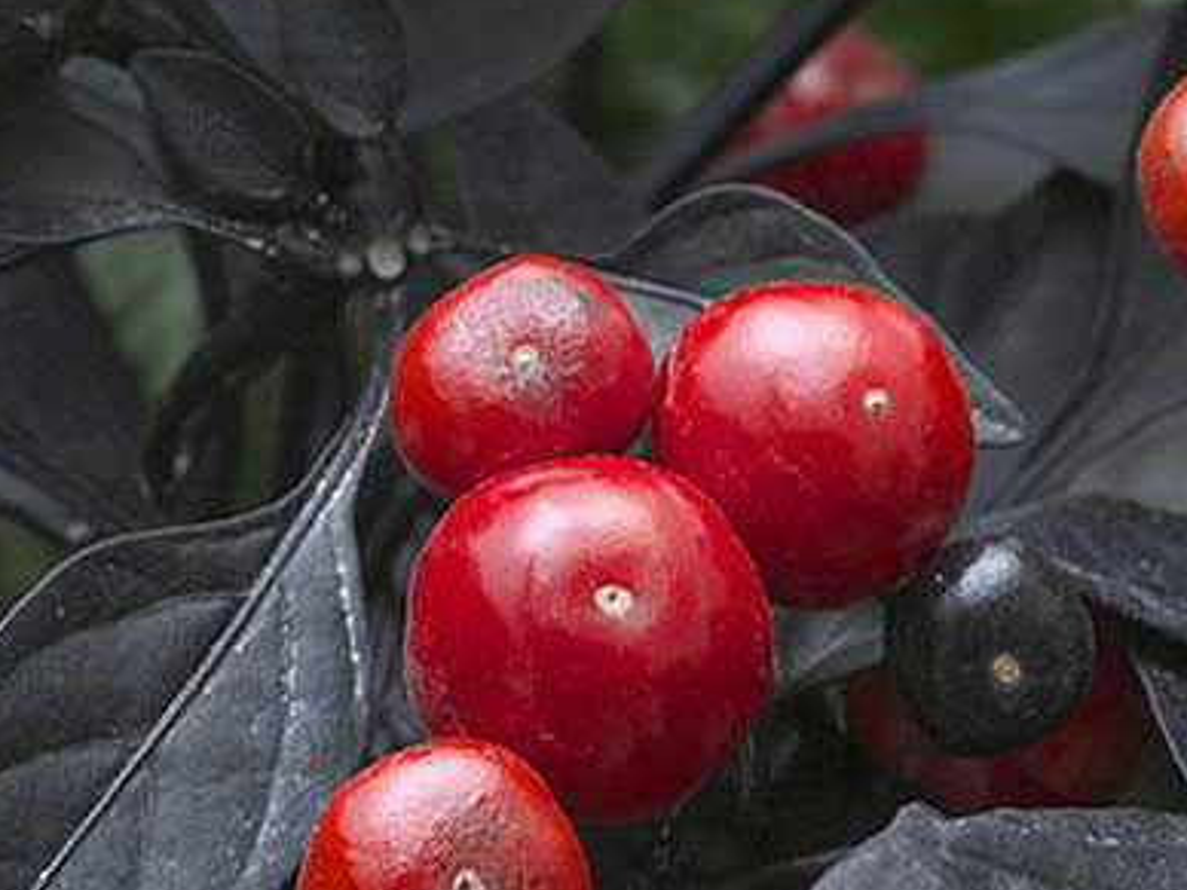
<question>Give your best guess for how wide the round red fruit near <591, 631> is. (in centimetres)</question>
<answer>Around 1.6 centimetres.</answer>
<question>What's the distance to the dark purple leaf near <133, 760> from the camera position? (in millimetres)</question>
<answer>Around 214 millimetres.</answer>
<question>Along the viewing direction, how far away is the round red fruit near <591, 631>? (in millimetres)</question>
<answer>Around 201 millimetres.</answer>
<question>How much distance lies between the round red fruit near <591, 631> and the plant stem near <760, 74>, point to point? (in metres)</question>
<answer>Around 0.094 metres.</answer>
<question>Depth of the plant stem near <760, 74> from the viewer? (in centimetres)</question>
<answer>Around 28.9 centimetres.</answer>
